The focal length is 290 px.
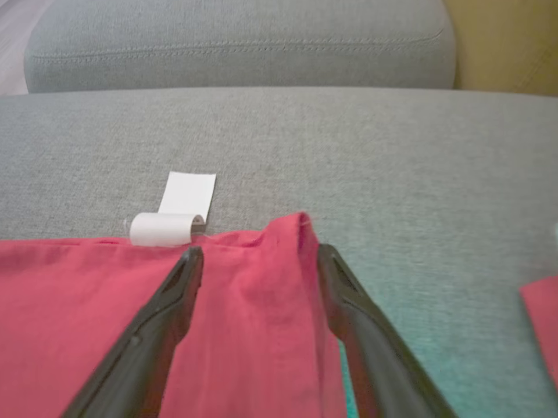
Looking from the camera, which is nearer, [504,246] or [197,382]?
[197,382]

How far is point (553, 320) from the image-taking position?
0.102 meters

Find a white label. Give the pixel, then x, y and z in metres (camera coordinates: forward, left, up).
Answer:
[172,221], at (0.124, 0.047, -0.005)

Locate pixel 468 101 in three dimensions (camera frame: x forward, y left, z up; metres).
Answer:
(0.215, -0.132, 0.075)

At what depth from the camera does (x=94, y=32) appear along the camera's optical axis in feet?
1.055

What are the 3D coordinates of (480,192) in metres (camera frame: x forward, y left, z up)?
(0.148, -0.099, 0.008)

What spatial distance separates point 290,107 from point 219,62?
167 millimetres

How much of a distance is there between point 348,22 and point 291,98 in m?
0.168

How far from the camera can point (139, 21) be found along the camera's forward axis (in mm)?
322

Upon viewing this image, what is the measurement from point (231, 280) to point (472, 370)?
0.093m

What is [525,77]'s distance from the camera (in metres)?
0.305

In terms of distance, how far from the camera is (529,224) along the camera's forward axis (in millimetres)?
137

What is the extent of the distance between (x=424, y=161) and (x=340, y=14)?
237 millimetres

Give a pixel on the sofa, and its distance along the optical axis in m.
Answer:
[405,145], 0.170 m

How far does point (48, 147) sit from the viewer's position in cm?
16.9

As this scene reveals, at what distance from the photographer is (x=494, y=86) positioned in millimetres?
334

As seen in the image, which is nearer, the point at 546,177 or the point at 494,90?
the point at 546,177

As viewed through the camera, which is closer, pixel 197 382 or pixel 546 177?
pixel 197 382

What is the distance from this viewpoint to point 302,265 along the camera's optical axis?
11.8 centimetres
